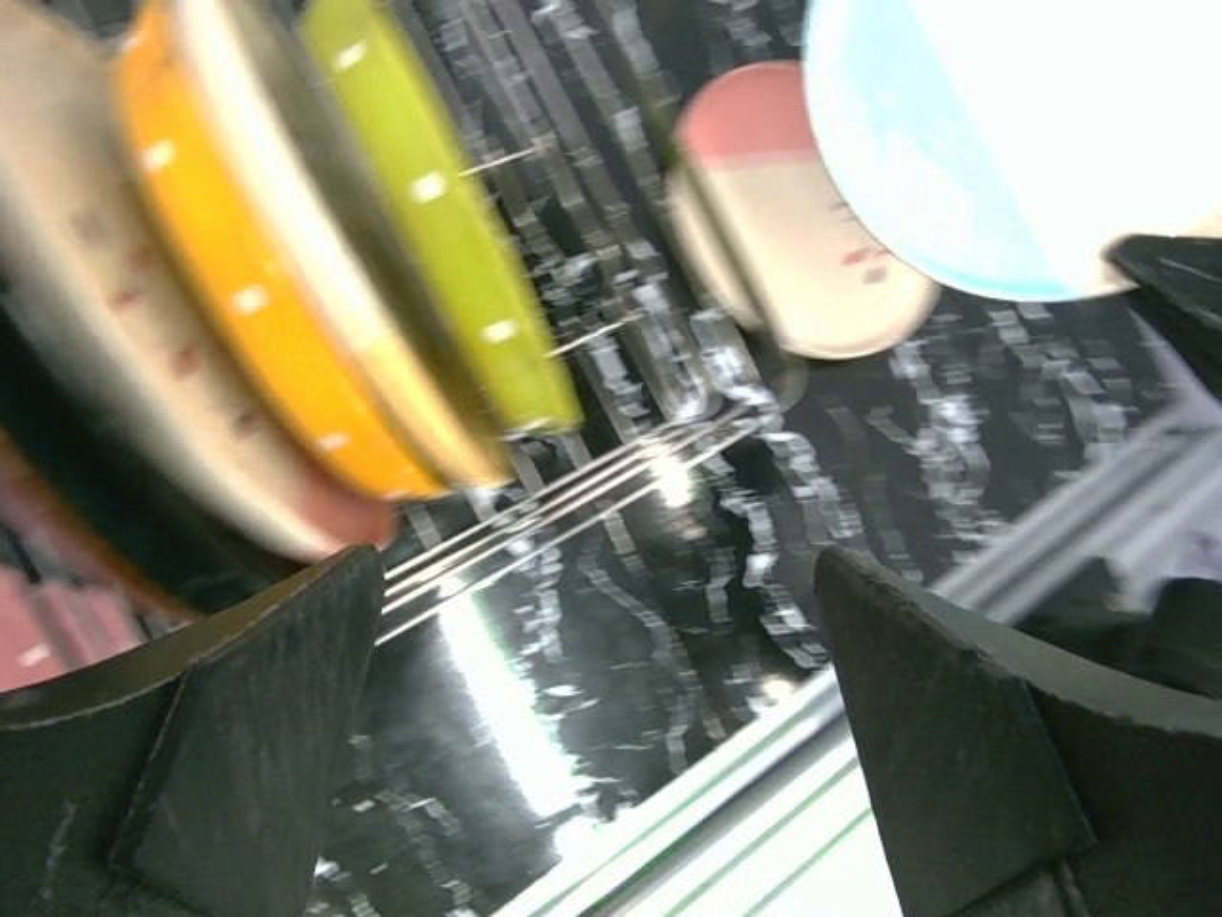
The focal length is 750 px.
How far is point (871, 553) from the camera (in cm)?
48.7
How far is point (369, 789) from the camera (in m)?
0.358
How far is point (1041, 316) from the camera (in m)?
0.581
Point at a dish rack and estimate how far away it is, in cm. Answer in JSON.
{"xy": [562, 113], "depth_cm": 45.4}
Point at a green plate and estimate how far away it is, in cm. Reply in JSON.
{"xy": [447, 224], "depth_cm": 22.1}
